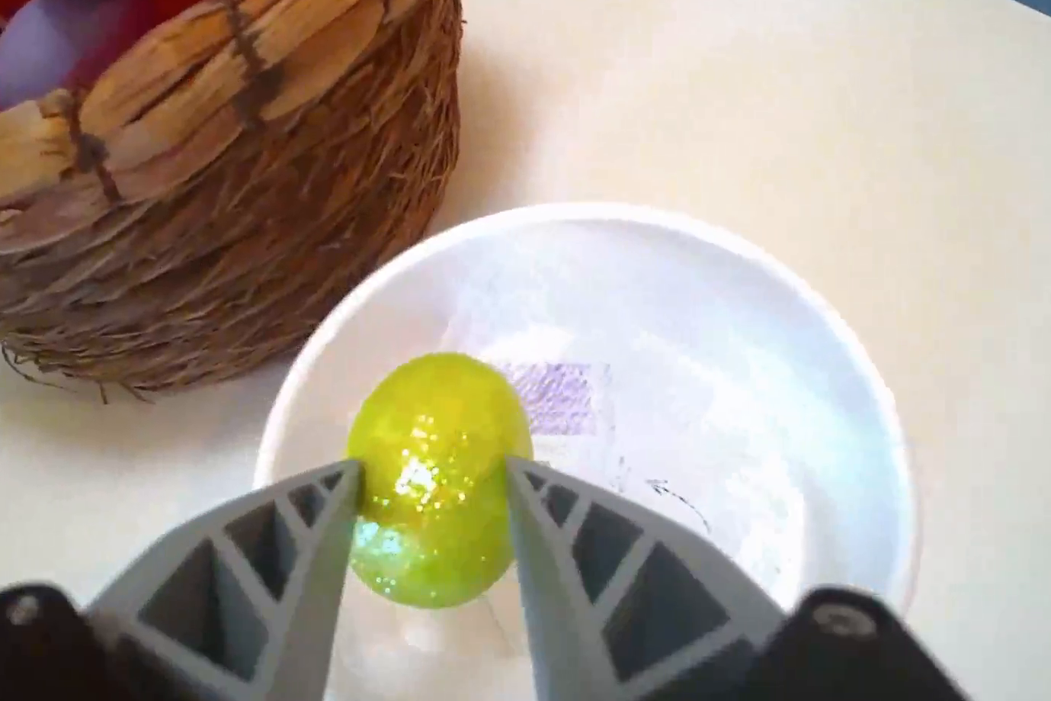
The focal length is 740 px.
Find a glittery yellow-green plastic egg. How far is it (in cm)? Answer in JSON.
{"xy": [437, 477], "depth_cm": 12.1}
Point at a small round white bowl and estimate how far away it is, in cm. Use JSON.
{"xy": [831, 355], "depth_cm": 15.7}
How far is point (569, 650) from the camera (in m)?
0.080
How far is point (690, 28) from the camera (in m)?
0.302
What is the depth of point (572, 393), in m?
0.201
